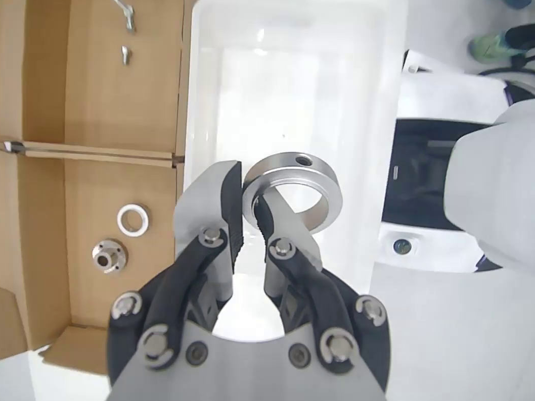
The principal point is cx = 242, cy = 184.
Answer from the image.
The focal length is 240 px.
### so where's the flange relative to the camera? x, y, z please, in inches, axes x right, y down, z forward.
-8.4, 4.3, 14.3

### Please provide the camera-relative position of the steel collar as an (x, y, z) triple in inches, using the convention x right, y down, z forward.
0.6, -0.3, 4.6

